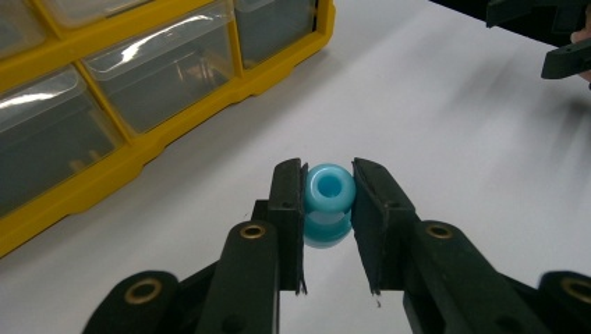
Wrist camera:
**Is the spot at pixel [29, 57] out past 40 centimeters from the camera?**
Nope

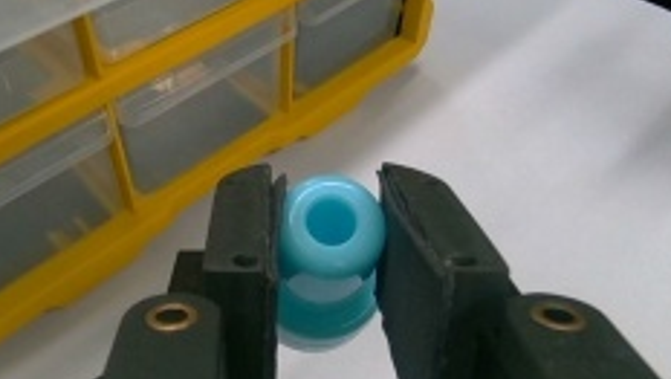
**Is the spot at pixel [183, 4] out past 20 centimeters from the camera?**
Yep

